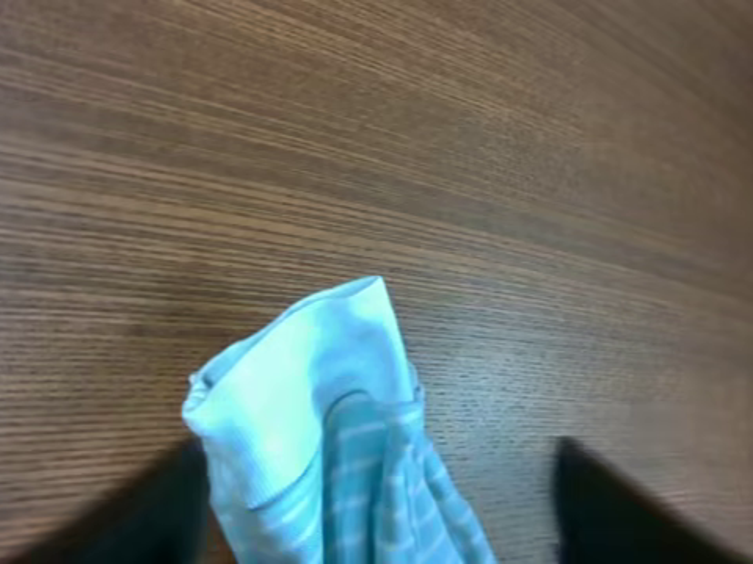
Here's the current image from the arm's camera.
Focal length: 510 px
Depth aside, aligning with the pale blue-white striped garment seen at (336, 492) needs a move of 1.2 cm left and 4.2 cm down.
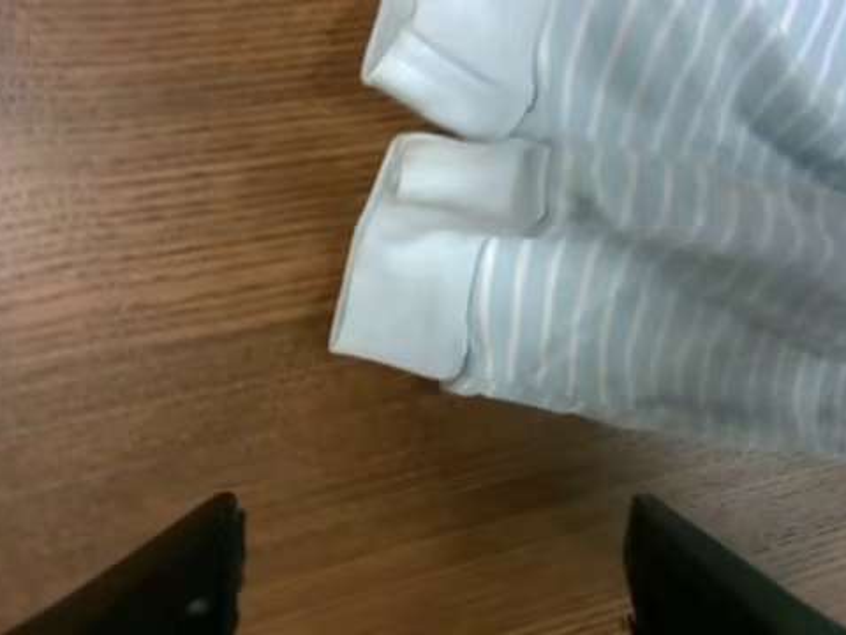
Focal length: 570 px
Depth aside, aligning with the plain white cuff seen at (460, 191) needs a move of 0.6 cm right and 3.8 cm up.
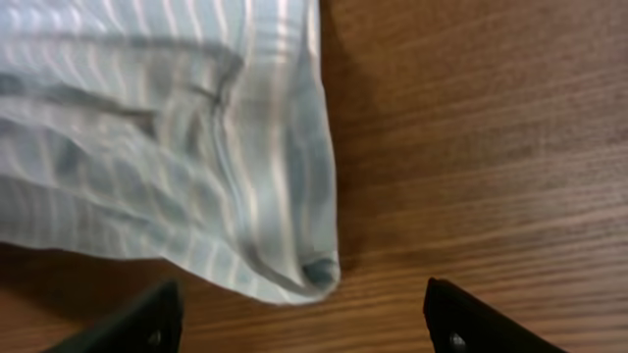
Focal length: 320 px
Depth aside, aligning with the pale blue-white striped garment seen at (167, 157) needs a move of 6.1 cm left and 2.2 cm up.
